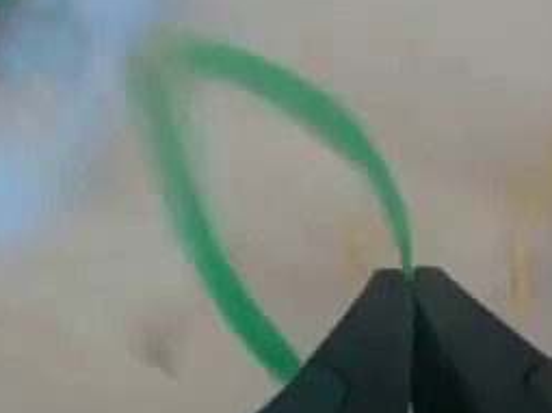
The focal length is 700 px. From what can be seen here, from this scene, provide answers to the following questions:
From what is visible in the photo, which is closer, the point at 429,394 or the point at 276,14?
the point at 429,394

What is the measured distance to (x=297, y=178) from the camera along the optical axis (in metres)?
0.241

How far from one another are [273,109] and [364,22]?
0.043 metres

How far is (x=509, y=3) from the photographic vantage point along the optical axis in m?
0.234

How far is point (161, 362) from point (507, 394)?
0.627 ft

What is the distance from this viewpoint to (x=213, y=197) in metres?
0.244

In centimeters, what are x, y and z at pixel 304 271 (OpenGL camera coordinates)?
(1.0, -2.2, -24.0)

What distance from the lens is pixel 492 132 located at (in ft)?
0.769

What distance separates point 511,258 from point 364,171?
0.058 meters

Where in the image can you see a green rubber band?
(269, 184)

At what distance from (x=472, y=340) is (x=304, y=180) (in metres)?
0.162

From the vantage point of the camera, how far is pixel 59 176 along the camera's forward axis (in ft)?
0.817

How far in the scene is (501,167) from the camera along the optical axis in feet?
0.768

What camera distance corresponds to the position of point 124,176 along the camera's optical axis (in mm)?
247

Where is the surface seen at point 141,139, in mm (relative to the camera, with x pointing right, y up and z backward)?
(-46, 23, -246)

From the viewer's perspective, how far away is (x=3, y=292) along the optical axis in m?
0.251

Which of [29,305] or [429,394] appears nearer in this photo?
[429,394]
